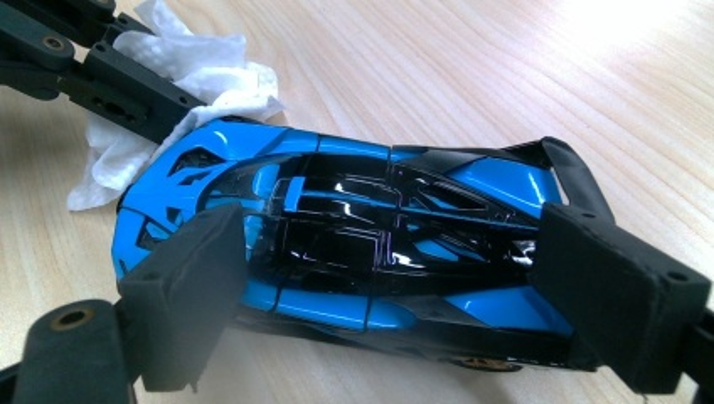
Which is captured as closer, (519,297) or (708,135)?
(519,297)

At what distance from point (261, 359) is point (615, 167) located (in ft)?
0.515

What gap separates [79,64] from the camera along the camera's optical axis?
0.114m

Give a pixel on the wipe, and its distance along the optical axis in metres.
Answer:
[209, 79], 0.134 metres

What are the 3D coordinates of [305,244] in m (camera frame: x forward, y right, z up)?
(0.098, -0.014, -0.012)

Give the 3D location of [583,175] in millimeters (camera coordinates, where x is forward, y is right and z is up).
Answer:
(106, 66, 7)

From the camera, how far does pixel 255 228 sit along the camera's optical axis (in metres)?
0.106

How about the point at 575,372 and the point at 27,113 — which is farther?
the point at 27,113

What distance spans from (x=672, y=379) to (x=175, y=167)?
0.136 meters

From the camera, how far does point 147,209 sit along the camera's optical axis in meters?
0.115

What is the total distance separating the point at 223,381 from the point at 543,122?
16.4 cm

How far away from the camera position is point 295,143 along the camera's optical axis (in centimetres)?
12.4

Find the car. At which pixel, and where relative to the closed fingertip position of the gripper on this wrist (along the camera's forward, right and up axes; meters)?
(362, 228), offset (-0.015, -0.007, -0.001)

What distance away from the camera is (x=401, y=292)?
95 mm

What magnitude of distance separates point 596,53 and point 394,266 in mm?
180

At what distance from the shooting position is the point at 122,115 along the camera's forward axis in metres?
0.123

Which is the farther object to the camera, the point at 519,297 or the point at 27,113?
the point at 27,113

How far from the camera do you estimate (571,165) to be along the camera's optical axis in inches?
4.38

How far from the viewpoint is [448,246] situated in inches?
3.85
